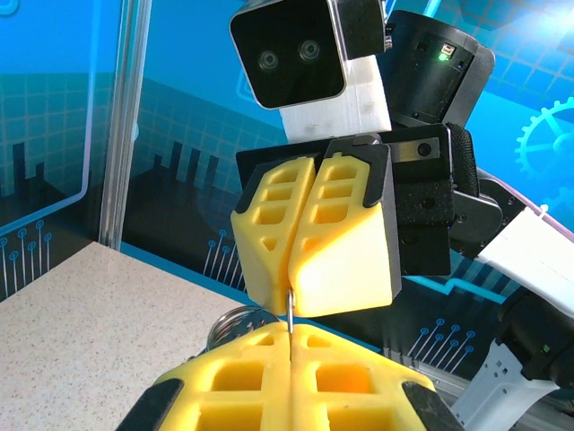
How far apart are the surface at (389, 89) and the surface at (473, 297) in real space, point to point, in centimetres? About 68.3 centimetres.
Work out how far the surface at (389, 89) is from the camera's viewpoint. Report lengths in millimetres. About 209 millimetres.
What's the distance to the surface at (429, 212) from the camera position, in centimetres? About 15.7 centimetres.
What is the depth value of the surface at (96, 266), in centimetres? About 77.3 centimetres.
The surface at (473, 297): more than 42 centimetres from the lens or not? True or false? True.
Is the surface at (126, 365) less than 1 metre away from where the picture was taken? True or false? True.
